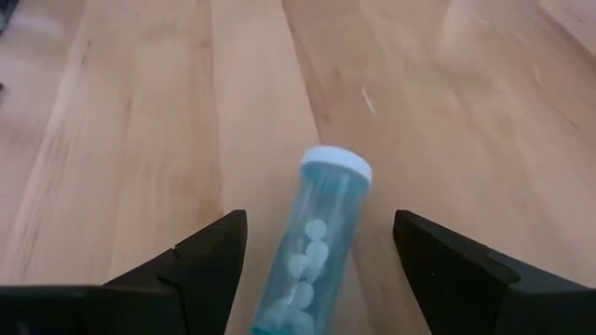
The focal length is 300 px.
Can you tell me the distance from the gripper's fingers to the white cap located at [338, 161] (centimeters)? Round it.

2

